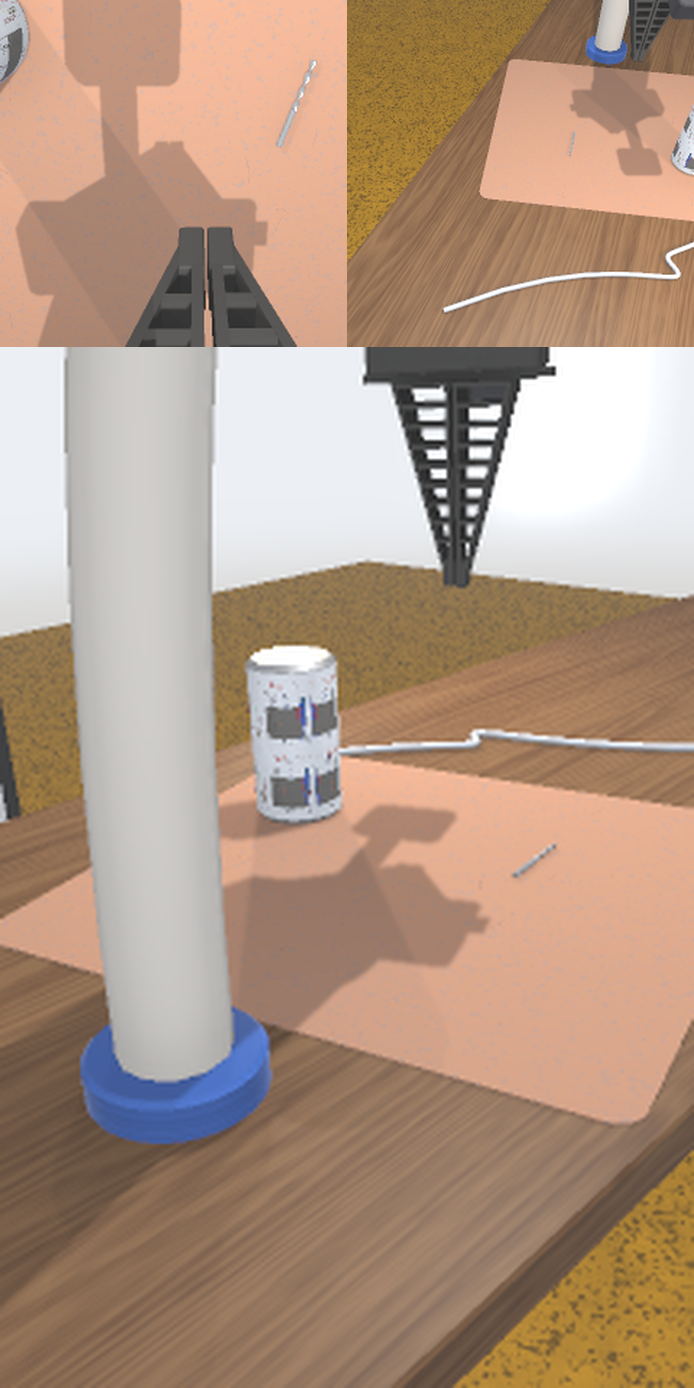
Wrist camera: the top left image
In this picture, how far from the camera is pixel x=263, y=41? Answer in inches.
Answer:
11.3in.
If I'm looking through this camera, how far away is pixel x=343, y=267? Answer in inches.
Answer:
14.3in.
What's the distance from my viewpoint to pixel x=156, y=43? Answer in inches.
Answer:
11.4in.
